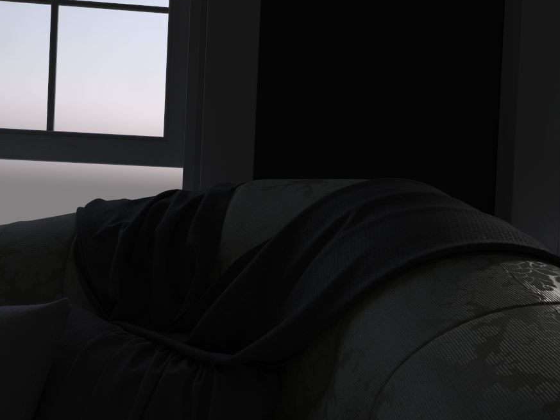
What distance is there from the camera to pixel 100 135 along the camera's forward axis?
6.48 ft

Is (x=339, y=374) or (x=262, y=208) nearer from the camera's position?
(x=339, y=374)

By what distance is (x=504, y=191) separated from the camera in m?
2.10

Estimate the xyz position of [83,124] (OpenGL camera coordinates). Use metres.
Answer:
(-0.69, 0.30, -1.99)

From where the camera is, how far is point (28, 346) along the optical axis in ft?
3.33

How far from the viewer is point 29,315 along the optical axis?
1.03 metres

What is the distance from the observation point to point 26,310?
1.04m

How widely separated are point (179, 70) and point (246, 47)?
25 centimetres

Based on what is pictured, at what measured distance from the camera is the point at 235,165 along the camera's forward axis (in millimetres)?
1937

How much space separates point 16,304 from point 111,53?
3.35 feet

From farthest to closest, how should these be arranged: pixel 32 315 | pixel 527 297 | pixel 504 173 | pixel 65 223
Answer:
pixel 504 173
pixel 65 223
pixel 32 315
pixel 527 297

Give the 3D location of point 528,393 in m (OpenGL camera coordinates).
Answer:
(0.22, -0.16, -0.49)

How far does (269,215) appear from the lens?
120 cm

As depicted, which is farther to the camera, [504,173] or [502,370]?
[504,173]

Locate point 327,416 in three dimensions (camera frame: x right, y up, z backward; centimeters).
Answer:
(7, -29, -80)

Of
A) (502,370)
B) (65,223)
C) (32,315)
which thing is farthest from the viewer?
(65,223)

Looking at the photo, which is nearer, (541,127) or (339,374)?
(339,374)

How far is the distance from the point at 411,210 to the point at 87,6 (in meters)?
1.54

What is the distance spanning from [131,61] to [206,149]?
425 millimetres

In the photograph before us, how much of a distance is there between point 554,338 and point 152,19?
1.80 meters

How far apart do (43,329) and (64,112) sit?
3.78ft

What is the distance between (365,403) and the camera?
698 millimetres

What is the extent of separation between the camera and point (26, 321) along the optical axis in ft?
3.35
